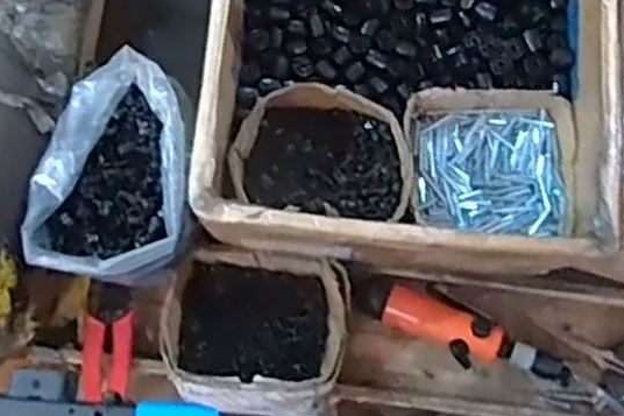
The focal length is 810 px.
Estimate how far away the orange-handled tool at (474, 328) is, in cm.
81.2
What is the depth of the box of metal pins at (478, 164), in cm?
78.4
